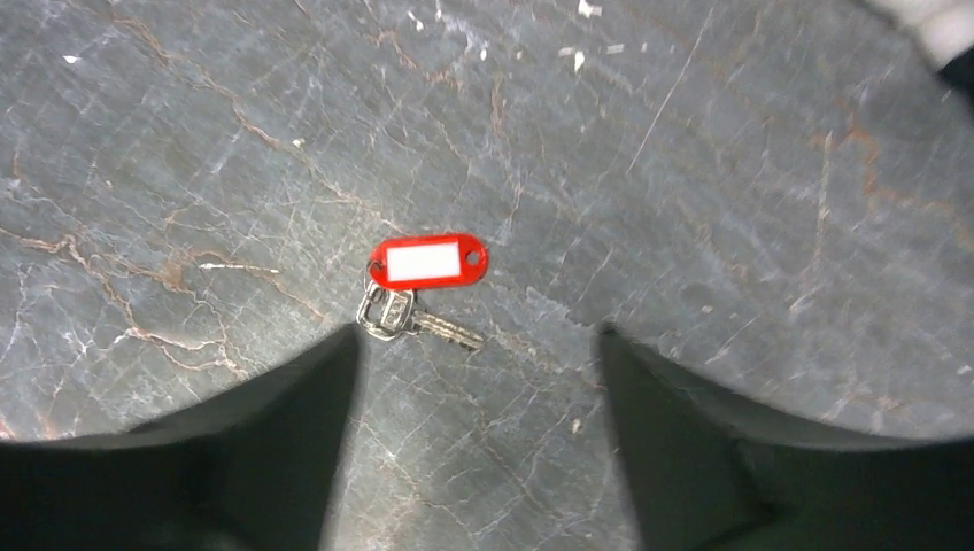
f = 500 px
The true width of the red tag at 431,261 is 2.1 cm.
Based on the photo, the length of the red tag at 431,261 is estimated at 4.9 cm.
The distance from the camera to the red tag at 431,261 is 20.8 cm.
